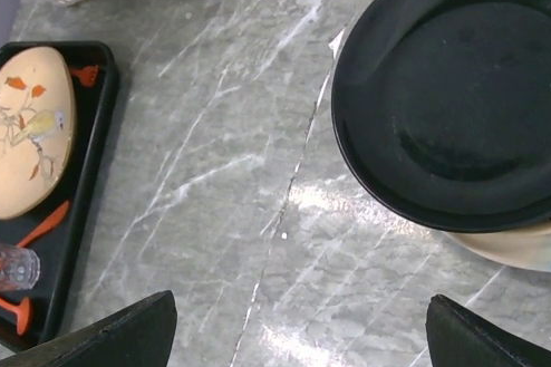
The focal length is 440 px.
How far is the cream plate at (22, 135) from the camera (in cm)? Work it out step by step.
Actual size ≈ 20.3 cm
Edge pixels: (0, 217), (49, 47)
Size in the image = √((49 - 0)² + (217 - 47)²) = 177 px
Depth = focal length × actual size / size in the image = 440 × 20.3 / 177 = 50.5 cm
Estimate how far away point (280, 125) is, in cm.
36.9
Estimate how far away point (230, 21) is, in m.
0.408
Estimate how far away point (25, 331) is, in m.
0.476
